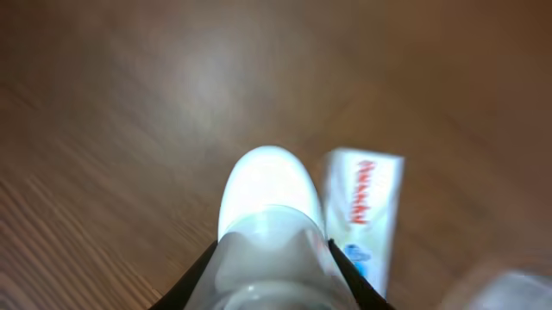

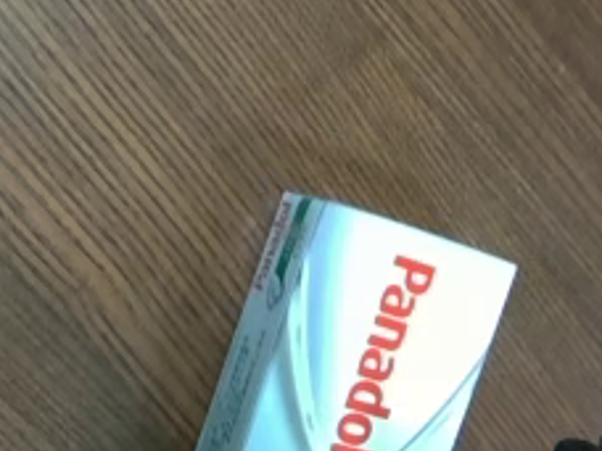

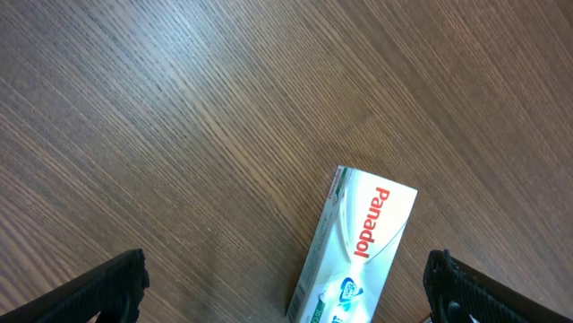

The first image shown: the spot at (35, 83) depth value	0.24 meters
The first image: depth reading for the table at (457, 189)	0.23 meters
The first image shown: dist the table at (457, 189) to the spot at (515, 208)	0.05 meters
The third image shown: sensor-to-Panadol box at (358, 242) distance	0.19 meters
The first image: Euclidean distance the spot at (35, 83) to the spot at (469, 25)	0.38 meters
